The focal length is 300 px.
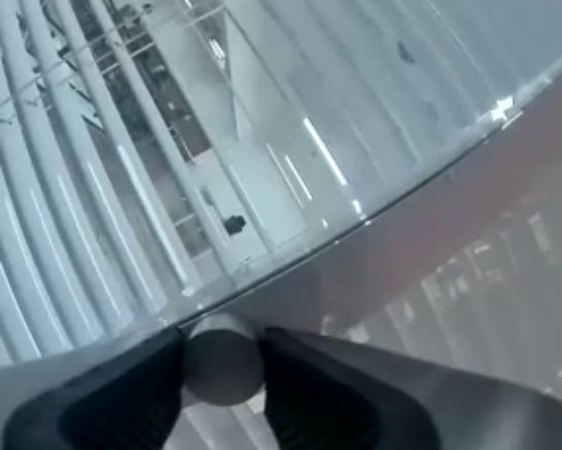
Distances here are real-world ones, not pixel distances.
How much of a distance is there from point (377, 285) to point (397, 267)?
11 millimetres

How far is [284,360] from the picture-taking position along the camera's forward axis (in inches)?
3.61

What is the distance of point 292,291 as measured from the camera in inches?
4.59

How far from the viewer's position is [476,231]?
4.97 inches

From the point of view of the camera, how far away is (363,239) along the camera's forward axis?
0.396 feet

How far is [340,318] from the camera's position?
11.8 cm

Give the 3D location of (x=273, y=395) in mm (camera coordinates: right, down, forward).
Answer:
(-1, 61, 101)

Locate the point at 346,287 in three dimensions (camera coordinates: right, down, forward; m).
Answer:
(0.026, 0.024, 0.119)

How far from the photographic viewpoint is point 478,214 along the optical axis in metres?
0.126

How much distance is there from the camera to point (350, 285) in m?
0.119

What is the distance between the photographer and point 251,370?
106 mm

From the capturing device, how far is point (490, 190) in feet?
0.419

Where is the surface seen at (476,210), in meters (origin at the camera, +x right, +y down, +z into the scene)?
(0.087, -0.005, 0.126)
